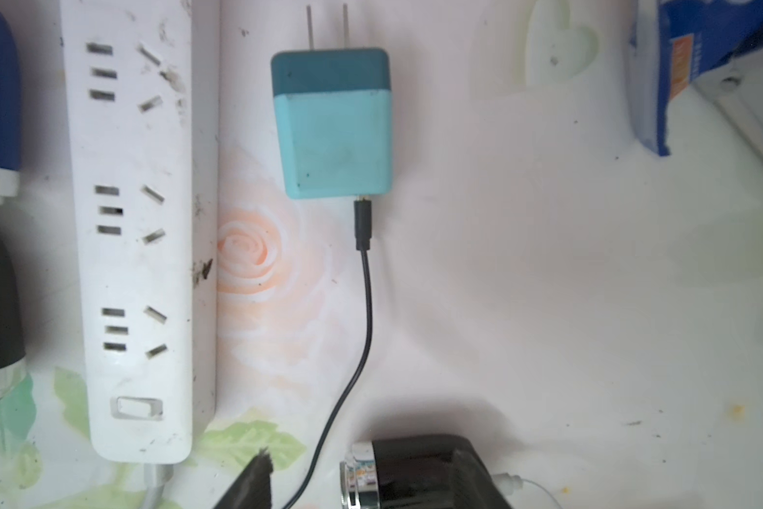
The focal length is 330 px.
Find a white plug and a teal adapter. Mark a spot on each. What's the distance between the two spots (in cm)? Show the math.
White plug: pixel (507, 479), depth: about 17.9 cm
Teal adapter: pixel (332, 126), depth: about 11.9 cm
Difference across the image: about 17.7 cm
Depth difference = 17.9 - 11.9 = 6.0 cm
Total distance = sqrt(difference across the image^2 + depth difference^2) = sqrt(17.7^2 + 6.0^2) = 18.7 cm
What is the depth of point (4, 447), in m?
0.161
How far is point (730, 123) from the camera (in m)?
0.152
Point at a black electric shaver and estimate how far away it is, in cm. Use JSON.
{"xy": [408, 493], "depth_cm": 14.6}
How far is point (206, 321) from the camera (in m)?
0.145
